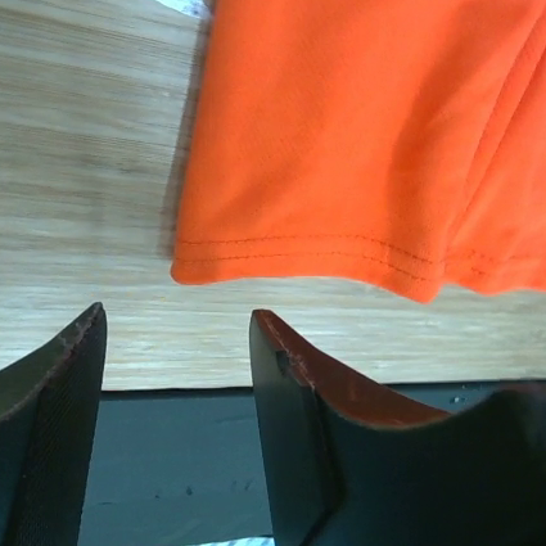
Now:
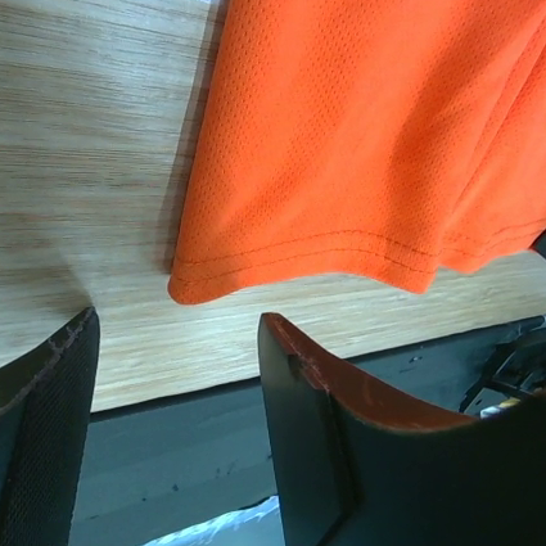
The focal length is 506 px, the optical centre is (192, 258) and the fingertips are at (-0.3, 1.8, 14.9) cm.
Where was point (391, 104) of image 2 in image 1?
[382, 112]
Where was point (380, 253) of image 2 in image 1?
[384, 261]
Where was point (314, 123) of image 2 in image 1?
[301, 124]
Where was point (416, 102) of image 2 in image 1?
[410, 112]
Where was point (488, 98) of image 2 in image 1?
[480, 107]
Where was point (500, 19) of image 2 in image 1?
[483, 34]
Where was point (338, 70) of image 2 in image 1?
[321, 77]
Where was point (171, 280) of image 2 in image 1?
[174, 262]
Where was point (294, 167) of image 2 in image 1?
[285, 164]
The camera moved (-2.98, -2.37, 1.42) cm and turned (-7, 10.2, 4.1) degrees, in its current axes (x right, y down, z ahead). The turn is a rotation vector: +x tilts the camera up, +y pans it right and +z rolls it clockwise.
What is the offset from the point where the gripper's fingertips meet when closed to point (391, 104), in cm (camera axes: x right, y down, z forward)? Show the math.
Same point in image 1: (382, 112)
Lens distortion: small
Without the rotation = (382, 112) rotated by (7, -10.2, -4.1) degrees = (278, 41)
Shift in x = 278 - 391 = -113 px
Pixels from centre = 278 - 192 = 86 px
Depth = (focal length · move right - pixels from centre · move ahead) / shift = (506 · (-2.98) - 86 · 1.42) / (-113) = (-1507.88 - 122.12) / (-113) = -1630 / (-113) = 14.4 cm
Right of the camera = (x - centre x) · depth / focal length = (391 - 192) · 14.4 / 506 = 5.7 cm
Down from the camera = (y - centre y) · depth / focal length = (104 - 258) · 14.4 / 506 = -4.4 cm
From the fingertips = (right, down, depth) - fingertips = (5.7, -4.4, 14.4) - (-0.3, 1.8, 14.9) = (6.0, -6.2, -0.5) cm
Would the fingertips close on that exact spot? no
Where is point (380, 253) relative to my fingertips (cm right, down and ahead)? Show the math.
Same point in image 1: (384, 261)
Lens distortion: small
Without the rotation = (384, 261) rotated by (7, -10.2, -4.1) degrees = (285, 190)
Shift in x = 285 - 380 = -95 px
Pixels from centre = 285 - 192 = 93 px
Depth = (focal length · move right - pixels from centre · move ahead) / shift = (506 · (-2.98) - 93 · 1.42) / (-95) = (-1507.88 - 132.06) / (-95) = -1639.94 / (-95) = 17.3 cm
Right of the camera = (x - centre x) · depth / focal length = (380 - 192) · 17.3 / 506 = 6.4 cm
Down from the camera = (y - centre y) · depth / focal length = (253 - 258) · 17.3 / 506 = -0.2 cm
From the fingertips = (right, down, depth) - fingertips = (6.4, -0.2, 17.3) - (-0.3, 1.8, 14.9) = (6.7, -2.0, 2.4) cm
Would the fingertips close on that exact spot? no
